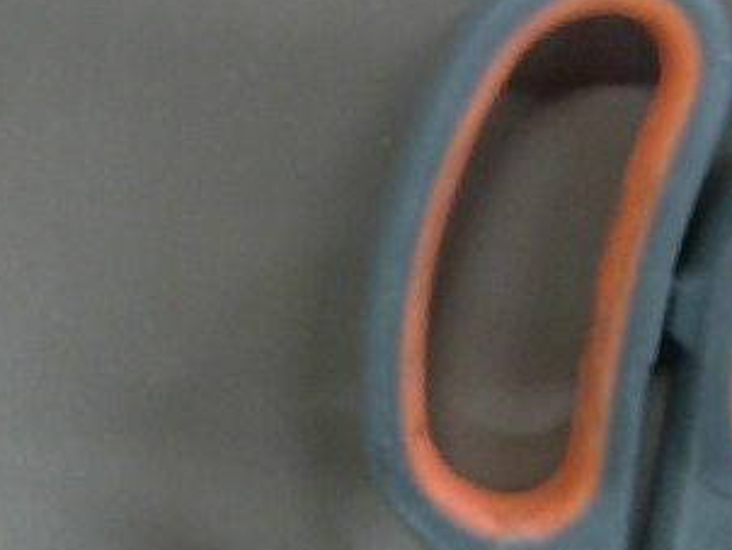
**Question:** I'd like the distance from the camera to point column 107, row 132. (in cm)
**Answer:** Roughly 13.4 cm.

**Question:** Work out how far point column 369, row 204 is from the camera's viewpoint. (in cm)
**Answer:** 13.5 cm or so.

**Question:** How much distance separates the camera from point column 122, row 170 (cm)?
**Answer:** Approximately 13.4 cm.

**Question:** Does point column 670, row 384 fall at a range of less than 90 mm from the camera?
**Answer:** no

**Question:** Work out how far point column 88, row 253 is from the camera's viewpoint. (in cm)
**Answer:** Looks like 13.6 cm.

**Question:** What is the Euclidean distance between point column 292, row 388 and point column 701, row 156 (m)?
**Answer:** Estimated: 0.056 m.

